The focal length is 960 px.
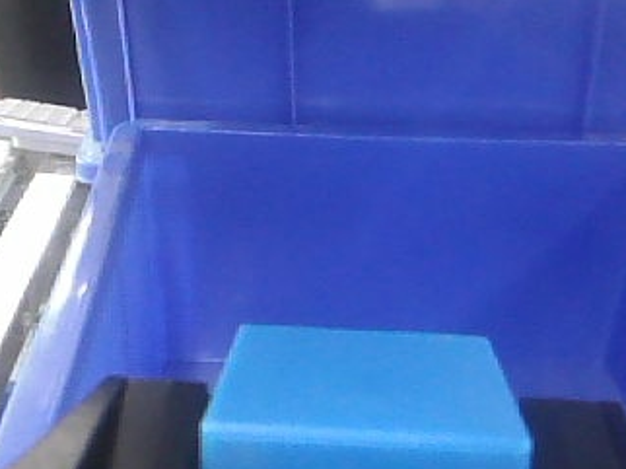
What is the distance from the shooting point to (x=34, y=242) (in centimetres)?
78.7

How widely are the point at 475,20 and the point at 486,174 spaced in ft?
0.31

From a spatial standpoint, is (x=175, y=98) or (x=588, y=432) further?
(x=175, y=98)

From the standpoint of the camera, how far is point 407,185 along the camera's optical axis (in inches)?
23.66

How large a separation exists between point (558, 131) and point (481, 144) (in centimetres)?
6.5

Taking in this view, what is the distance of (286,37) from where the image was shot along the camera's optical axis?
1.932 ft

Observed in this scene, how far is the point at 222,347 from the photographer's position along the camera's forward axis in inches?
25.29

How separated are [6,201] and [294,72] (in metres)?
0.47

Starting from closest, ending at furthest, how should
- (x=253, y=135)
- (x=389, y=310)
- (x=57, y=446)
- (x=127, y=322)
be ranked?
(x=57, y=446) < (x=127, y=322) < (x=253, y=135) < (x=389, y=310)

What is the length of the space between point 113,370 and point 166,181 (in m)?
0.17

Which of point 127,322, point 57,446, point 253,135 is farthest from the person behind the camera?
point 253,135

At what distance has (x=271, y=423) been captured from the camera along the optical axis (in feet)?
0.34

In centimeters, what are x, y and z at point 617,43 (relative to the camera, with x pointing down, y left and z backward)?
(-11.9, -19.0, -60.0)

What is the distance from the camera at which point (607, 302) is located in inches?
25.31

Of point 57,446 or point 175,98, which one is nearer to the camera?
point 57,446

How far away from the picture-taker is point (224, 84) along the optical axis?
1.969 feet

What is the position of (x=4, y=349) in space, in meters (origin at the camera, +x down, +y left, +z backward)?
(0.077, 0.207, -0.655)

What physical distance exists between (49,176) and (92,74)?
339 millimetres

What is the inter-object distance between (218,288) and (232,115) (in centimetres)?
11.2

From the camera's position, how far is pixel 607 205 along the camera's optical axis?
24.12 inches

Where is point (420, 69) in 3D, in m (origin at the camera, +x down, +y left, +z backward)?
(-0.103, -0.067, -0.601)

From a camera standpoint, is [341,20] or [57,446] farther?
[341,20]

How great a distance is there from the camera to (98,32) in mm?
582
